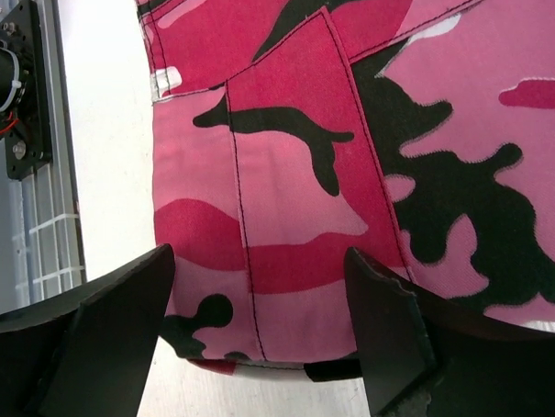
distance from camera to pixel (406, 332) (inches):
3.2
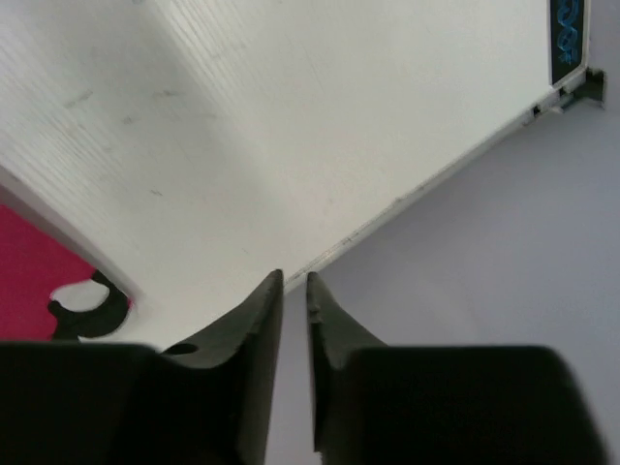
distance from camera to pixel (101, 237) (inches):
9.2
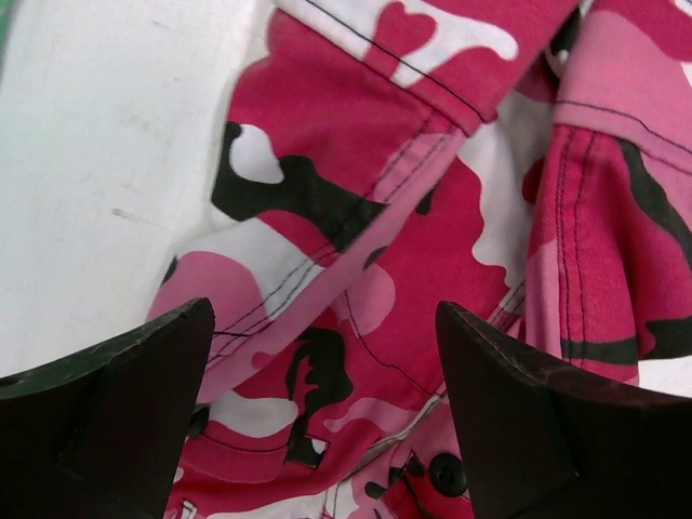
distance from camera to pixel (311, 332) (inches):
8.4
